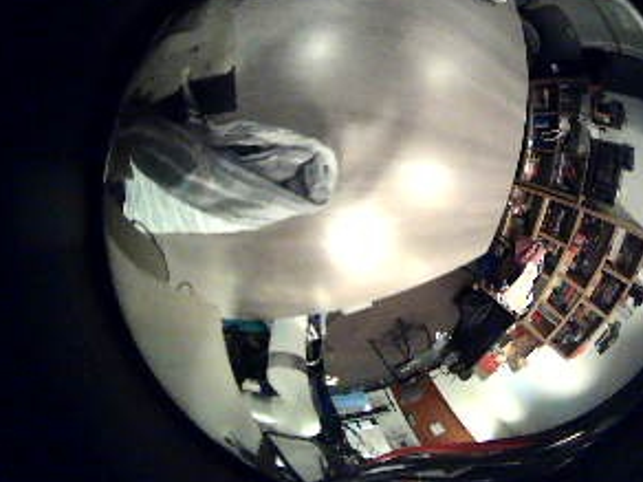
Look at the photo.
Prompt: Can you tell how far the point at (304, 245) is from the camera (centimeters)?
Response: 27.6 cm

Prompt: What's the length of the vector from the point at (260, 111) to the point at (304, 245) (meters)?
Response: 0.199 m

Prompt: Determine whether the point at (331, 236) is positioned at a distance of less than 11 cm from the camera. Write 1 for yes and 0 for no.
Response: 0

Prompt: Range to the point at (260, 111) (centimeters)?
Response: 18.4 cm

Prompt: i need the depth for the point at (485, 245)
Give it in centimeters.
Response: 27.7 cm

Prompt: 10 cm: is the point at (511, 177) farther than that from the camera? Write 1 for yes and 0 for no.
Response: 1

